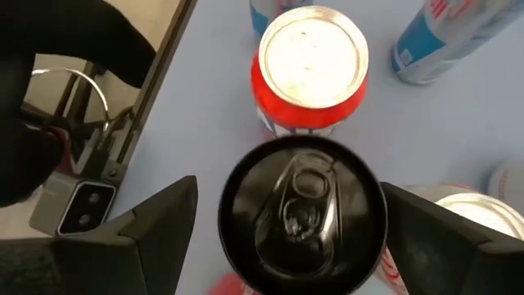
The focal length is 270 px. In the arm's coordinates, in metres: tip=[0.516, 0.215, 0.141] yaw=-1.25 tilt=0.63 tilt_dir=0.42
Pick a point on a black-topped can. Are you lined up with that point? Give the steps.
Black-topped can: at (303, 215)
Where the gripper would land if it went straight down: (291, 193)
Offset right in the image ≈ 0.003 m
Offset up in the image ≈ -0.009 m
Image right, in the arm's axes = (cos(yaw), sin(yaw)) = (cos(-1.25), sin(-1.25)) = (0.315, -0.949)
Image up, in the arm's axes = (-sin(yaw), cos(yaw)) = (0.949, 0.315)
Move = offset right × image right + offset up × image up = 0.003 × (0.315, -0.949) + (-0.009) × (0.949, 0.315) = (-0.008, -0.006) m
Target = tip + move = (0.516, 0.215) + (-0.008, -0.006) = (0.508, 0.209) m
Length of the move = √((-0.008)² + (-0.006)²) = 0.010 m
Lined up (within 0.02 m)? 0.010 < 0.02, so yes
